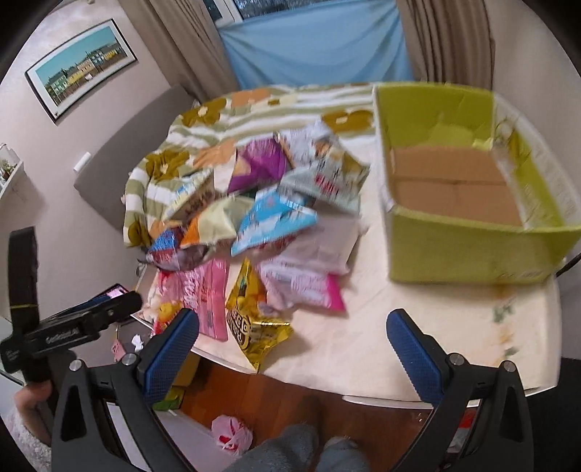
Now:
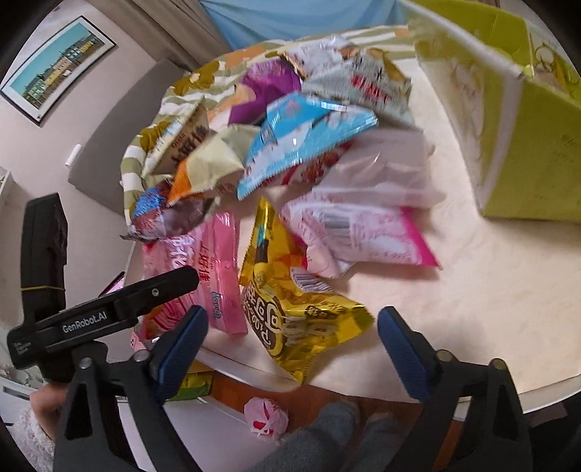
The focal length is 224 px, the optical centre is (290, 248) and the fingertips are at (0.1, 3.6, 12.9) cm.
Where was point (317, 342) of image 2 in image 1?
[267, 343]
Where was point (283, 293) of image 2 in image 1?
[251, 314]
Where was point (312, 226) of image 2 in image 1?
[271, 280]
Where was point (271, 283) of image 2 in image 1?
[246, 308]
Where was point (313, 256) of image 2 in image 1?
[270, 297]
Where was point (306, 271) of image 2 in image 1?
[266, 304]
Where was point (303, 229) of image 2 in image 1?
[266, 281]
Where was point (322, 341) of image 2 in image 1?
[269, 342]
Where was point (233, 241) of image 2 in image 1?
[224, 279]
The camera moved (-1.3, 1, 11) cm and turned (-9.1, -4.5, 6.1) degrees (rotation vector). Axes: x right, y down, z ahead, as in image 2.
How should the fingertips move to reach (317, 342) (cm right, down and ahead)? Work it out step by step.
In image 1: (267, 343)
Lens distortion: too large to triangulate
Depth by eye ≈ 12.3 cm
Right of the camera ≈ 1.6 cm
Down from the camera ≈ 5.6 cm
Offset = (right, down, depth) - fingertips = (1.6, 5.6, 12.3) - (0.1, 3.6, 12.9) = (1.5, 2.0, -0.6) cm
Between the fingers? maybe
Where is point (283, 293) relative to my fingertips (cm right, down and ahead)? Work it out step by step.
In image 1: (251, 314)
Lens distortion: too large to triangulate
Depth by eye ≈ 12.8 cm
Right of the camera = (x - centre x) · depth / focal length = (283 - 290) · 12.8 / 224 = -0.4 cm
Down from the camera = (y - centre y) · depth / focal length = (293 - 248) · 12.8 / 224 = 2.6 cm
Offset = (right, down, depth) - fingertips = (-0.4, 2.6, 12.8) - (0.1, 3.6, 12.9) = (-0.5, -1.0, -0.1) cm
Between the fingers? maybe
